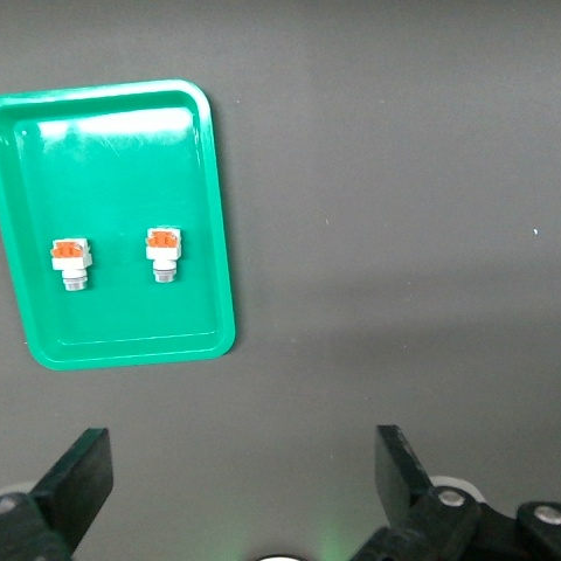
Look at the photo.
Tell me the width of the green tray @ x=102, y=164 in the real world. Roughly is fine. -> 0.26 meters
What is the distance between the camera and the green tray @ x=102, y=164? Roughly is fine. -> 0.54 meters
